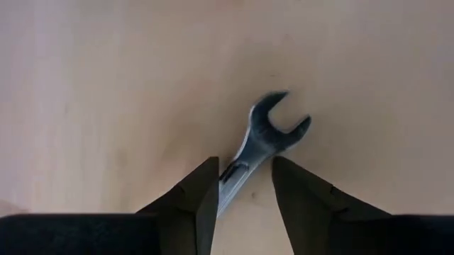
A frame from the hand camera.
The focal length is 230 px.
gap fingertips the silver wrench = 18 mm
